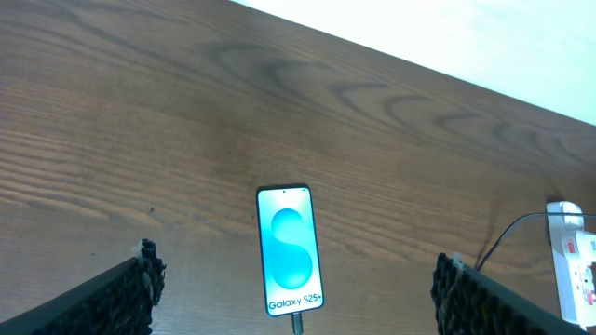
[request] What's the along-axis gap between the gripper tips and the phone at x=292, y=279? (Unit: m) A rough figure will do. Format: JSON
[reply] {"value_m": 0.21}
